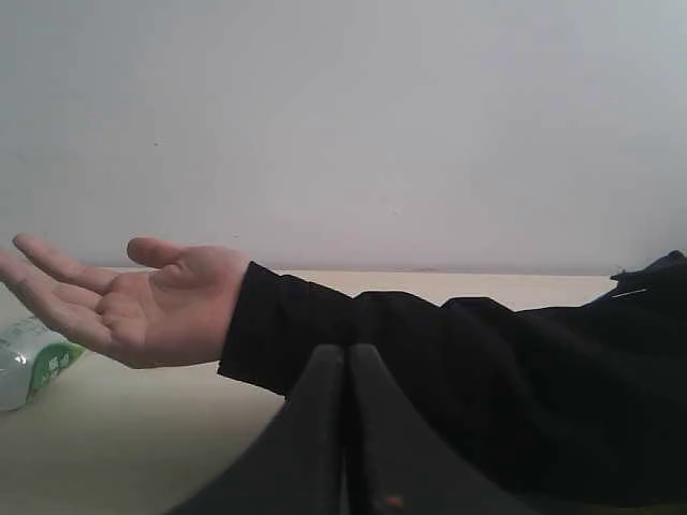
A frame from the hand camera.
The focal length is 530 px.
Work out how far the sleeve @ (482, 377) is from the camera's viewpoint.
a) 21 centimeters b) 45 centimeters c) 30 centimeters d) 67 centimeters
Answer: c
Which is the more faraway one, the spot at pixel (539, 455) or the spot at pixel (421, 216)?
a) the spot at pixel (421, 216) b) the spot at pixel (539, 455)
Answer: a
Estimate how far from the lens the spot at pixel (257, 390) is.
a) 48 centimeters b) 24 centimeters
Answer: a
Estimate depth: the spot at pixel (141, 149).
a) 144 centimeters b) 67 centimeters c) 31 centimeters d) 312 centimeters
Answer: b
Does the camera see the spot at pixel (78, 390) at a greater distance than the spot at pixel (399, 394)?
a) Yes b) No
Answer: a
Tell me the distance between the sleeve @ (482, 377) and the spot at pixel (421, 216).
a) 20 centimeters b) 42 centimeters c) 88 centimeters d) 184 centimeters
Answer: b
What's the depth of the spot at pixel (262, 339) in this frame?
a) 63 centimeters b) 7 centimeters c) 14 centimeters d) 30 centimeters
Answer: d
